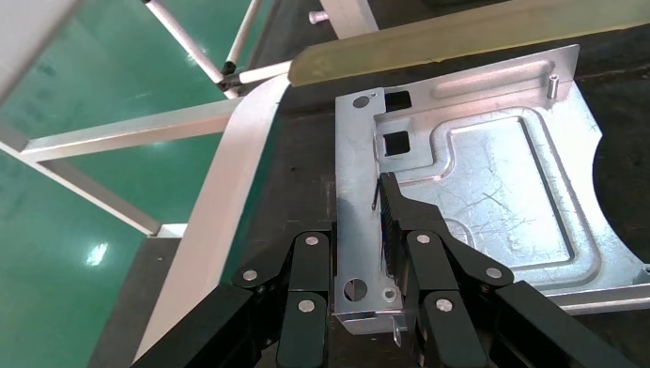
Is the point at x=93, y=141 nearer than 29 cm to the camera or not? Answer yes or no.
No

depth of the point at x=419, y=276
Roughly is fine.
10 cm

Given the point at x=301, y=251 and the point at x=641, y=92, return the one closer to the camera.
The point at x=301, y=251

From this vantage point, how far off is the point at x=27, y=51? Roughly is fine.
13 cm

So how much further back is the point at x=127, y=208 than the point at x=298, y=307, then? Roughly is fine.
83 cm

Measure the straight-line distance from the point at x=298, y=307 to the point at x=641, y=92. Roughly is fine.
22 cm

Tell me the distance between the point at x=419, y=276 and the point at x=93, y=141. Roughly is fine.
65 cm

